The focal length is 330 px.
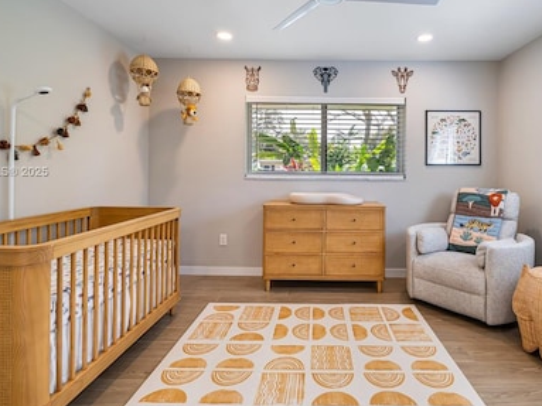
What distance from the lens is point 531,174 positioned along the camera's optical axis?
269cm

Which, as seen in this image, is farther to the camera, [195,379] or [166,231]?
[166,231]

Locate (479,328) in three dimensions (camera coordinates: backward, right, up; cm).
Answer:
(-233, 157, -94)

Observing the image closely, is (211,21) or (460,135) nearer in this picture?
(211,21)

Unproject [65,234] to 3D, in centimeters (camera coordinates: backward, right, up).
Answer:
(-273, -147, -21)

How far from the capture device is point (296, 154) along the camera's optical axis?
364cm

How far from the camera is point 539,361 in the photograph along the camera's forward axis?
6.20 ft

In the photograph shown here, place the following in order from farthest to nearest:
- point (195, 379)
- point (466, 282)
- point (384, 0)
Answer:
point (466, 282)
point (195, 379)
point (384, 0)

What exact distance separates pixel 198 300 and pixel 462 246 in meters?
2.39

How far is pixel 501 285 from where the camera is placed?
7.32 feet

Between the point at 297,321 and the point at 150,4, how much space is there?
2.61 metres

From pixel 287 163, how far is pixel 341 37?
1435mm

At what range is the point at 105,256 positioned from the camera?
1981mm

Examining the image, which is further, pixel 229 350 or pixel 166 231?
pixel 166 231

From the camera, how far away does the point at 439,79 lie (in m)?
3.23

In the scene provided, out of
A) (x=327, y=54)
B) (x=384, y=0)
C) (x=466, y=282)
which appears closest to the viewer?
(x=384, y=0)

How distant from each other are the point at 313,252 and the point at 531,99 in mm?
2493

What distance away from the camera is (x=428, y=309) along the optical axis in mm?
2690

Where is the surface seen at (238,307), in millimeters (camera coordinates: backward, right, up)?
(-2905, -230, -855)

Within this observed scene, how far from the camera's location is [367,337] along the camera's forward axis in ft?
7.52

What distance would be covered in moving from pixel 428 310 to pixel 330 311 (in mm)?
821

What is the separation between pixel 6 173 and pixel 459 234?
341cm

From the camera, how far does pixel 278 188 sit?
3.62 m
